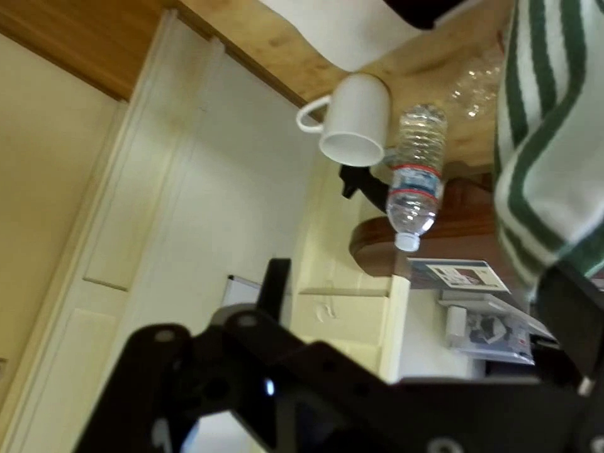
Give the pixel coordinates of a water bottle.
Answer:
(416, 178)

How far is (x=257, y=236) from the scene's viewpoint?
6.421ft

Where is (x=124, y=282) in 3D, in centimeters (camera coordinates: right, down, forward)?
(-59.0, 18.6, 157.0)

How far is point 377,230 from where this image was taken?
708mm

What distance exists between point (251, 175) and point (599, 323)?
6.225 feet

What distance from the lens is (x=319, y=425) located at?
86 millimetres

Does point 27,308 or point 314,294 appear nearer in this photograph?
point 314,294

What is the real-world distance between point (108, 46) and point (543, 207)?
2291 millimetres

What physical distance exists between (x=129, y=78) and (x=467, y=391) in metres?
2.48

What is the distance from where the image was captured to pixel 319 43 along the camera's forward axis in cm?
53.7

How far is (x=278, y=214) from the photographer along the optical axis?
80.71 inches

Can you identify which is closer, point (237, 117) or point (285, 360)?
point (285, 360)

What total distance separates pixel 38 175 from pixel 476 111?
2.04 m

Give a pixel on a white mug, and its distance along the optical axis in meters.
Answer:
(355, 119), 0.545 meters

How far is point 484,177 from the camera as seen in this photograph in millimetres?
733

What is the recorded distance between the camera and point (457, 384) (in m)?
0.09

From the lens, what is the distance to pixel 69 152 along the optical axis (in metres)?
2.19

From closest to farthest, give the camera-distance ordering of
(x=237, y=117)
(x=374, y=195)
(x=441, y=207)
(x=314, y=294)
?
(x=441, y=207), (x=374, y=195), (x=314, y=294), (x=237, y=117)

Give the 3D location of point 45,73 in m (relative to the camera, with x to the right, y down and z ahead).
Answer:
(-1.175, -0.705, 2.190)
